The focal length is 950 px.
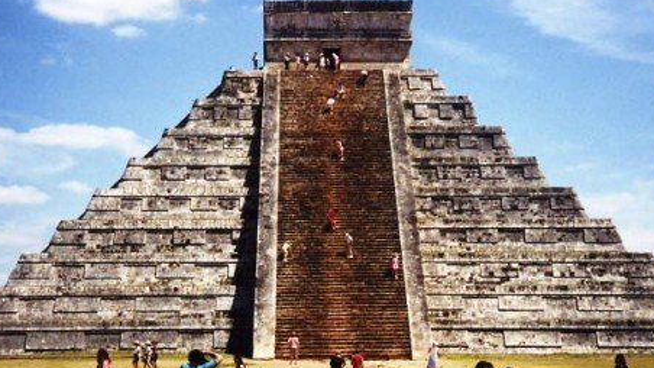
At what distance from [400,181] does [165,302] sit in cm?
868

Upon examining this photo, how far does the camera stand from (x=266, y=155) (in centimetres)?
3274

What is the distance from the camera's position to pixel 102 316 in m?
28.7

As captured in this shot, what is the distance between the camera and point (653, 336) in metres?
28.3

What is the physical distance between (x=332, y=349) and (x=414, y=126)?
38.1 feet

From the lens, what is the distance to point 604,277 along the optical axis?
97.7 feet

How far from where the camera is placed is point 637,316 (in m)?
28.7

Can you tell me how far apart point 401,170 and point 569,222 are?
5803 millimetres

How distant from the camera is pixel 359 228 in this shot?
98.0 ft

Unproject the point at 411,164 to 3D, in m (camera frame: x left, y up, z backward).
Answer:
(-2.97, 0.69, -33.19)

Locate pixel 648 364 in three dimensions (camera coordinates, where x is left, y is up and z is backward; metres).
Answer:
(-8.70, -4.86, -25.66)

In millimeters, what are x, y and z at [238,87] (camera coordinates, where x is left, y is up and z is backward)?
(3481, 3767, -36968)

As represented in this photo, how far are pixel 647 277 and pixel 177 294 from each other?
1470 cm

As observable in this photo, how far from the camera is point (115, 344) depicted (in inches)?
1110

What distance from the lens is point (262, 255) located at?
28.6 m

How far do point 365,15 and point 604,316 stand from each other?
672 inches

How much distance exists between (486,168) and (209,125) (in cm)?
1032

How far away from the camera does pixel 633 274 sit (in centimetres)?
2990
